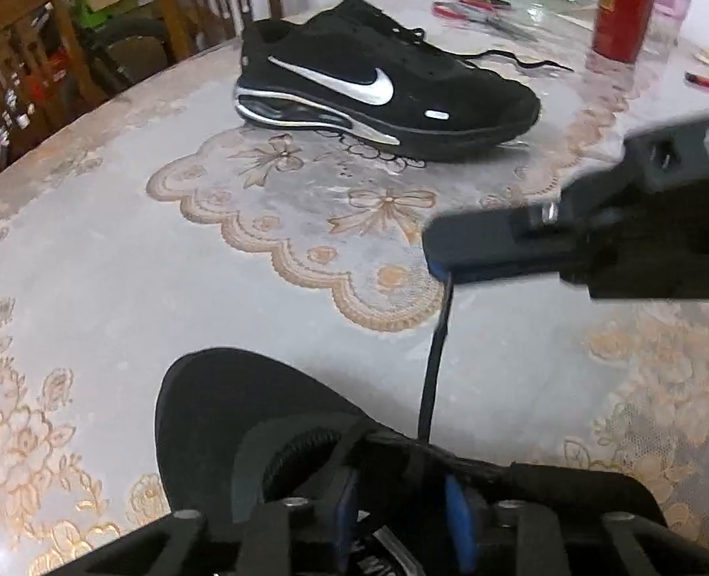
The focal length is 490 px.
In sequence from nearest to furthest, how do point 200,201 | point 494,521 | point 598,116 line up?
point 494,521, point 200,201, point 598,116

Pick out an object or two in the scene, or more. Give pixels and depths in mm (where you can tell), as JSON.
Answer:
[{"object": "red lighter", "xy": [706, 82], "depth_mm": 621}, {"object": "red bottle", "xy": [625, 10], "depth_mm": 569}, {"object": "black shoe", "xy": [232, 414]}, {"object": "black lace", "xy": [433, 362]}, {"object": "round table", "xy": [125, 281], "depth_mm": 345}]

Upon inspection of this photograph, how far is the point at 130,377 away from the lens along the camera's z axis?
28.8 centimetres

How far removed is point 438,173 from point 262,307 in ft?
0.63

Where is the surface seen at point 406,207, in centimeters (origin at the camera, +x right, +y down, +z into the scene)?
(3.9, -6.3, 38.0)

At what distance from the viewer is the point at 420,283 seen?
0.33 meters

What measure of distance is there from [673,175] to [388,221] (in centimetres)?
26.9

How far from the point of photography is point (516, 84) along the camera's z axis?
404mm

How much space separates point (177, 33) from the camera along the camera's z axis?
1.10m

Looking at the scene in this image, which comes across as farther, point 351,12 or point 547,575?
point 351,12

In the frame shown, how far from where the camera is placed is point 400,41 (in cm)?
39.7

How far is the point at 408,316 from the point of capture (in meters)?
0.31

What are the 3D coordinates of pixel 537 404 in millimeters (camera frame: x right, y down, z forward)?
(104, 65, 262)

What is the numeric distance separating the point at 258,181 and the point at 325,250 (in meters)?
0.11

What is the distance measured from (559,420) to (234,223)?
0.899 ft

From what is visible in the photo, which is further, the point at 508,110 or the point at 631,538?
the point at 508,110

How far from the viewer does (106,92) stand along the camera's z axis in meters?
1.30

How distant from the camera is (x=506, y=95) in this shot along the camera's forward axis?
1.288 ft
